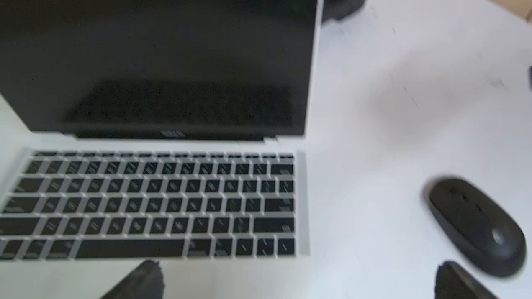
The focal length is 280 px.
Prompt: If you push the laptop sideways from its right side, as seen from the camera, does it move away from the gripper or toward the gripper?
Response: away from the gripper

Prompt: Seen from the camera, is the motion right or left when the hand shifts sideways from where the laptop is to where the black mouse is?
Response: right

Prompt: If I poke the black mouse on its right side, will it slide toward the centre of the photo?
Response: yes

